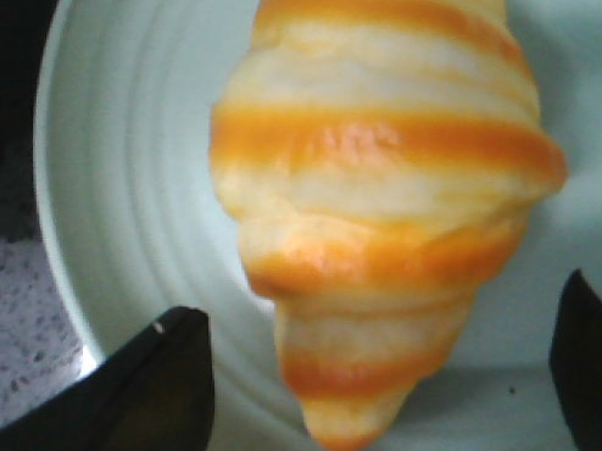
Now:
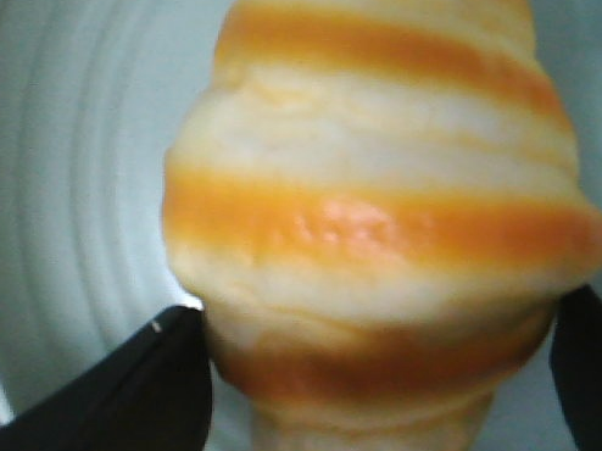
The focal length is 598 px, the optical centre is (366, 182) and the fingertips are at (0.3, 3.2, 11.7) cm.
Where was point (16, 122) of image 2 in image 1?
[84, 87]
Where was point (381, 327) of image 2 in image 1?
[388, 219]
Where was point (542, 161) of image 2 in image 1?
[511, 98]
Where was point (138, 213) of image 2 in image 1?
[183, 167]
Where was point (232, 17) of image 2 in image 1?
out of view
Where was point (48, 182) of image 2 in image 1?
[108, 138]
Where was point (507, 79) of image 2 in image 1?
[484, 35]
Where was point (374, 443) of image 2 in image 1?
[378, 323]
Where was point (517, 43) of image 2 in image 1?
[492, 13]
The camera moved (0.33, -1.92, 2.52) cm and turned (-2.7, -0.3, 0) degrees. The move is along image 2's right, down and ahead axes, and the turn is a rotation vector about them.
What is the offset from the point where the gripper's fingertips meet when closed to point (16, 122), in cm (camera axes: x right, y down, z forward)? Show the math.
Same point in image 1: (84, 87)
Lens distortion: small
Corrected for the turn = (84, 87) rotated by (2.7, 0.3, 0) degrees = (85, 58)
Disparity in x = 85 − 16 = 69 px
Pixels from centre = 85 − 366 = -281 px
Depth = (focal length × move right − pixels from centre × move ahead) ÷ disparity = (598 × 0.33 − (-281) × 2.52) ÷ 69 = (197.34 − (-708.12)) ÷ 69 = 905.46 ÷ 69 = 13.1 cm
Right of the camera = (x − centre x) × depth ÷ focal length = (16 − 366) × 13.1 ÷ 598 = -7.7 cm
Down from the camera = (y − centre y) × depth ÷ focal length = (122 − 182) × 13.1 ÷ 598 = -1.3 cm
Offset = (right, down, depth) − fingertips = (-7.7, -1.3, 13.1) − (0.3, 3.2, 11.7) = (-8.0, -4.5, 1.4) cm
Between the fingers? no
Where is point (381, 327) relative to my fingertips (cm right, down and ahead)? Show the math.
Same point in image 1: (388, 219)
Lens distortion: small
Corrected for the turn = (388, 219) rotated by (2.7, 0.3, 0) degrees = (391, 191)
Disparity in y = 191 − 327 = -136 px
Pixels from centre = 191 − 182 = 9 px
Depth = (focal length × move down − pixels from centre × move ahead) ÷ disparity = (598 × (-1.92) − 9 × 2.52) ÷ (-136) = (-1148.16 − 22.68) ÷ (-136) = -1170.84 ÷ (-136) = 8.6 cm
Right of the camera = (x − centre x) × depth ÷ focal length = (381 − 366) × 8.6 ÷ 598 = 0.2 cm
Down from the camera = (y − centre y) × depth ÷ focal length = (327 − 182) × 8.6 ÷ 598 = 2.1 cm
Offset = (right, down, depth) − fingertips = (0.2, 2.1, 8.6) − (0.3, 3.2, 11.7) = (-0.1, -1.1, -3.1) cm
Between the fingers? no
